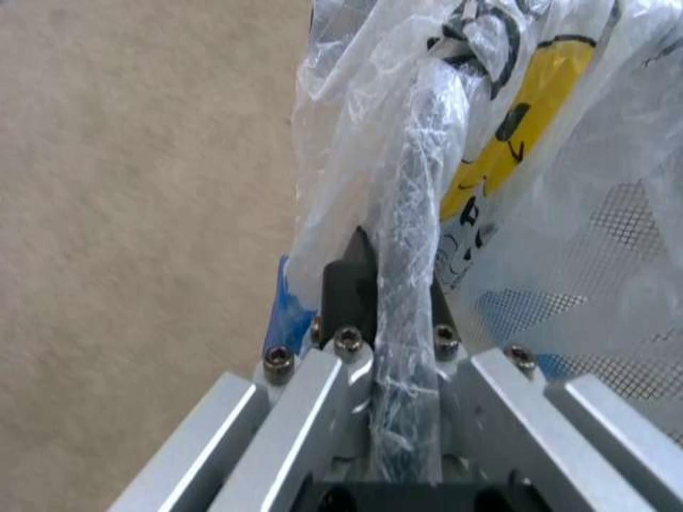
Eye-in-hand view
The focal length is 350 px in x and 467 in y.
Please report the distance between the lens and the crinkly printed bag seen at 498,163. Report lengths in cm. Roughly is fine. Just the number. 15
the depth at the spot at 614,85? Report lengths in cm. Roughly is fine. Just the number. 16
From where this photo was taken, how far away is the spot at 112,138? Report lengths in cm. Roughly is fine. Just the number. 47
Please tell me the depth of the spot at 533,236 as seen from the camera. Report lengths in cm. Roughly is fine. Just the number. 20
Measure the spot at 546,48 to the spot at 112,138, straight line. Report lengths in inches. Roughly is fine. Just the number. 21
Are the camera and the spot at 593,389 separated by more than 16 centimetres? No
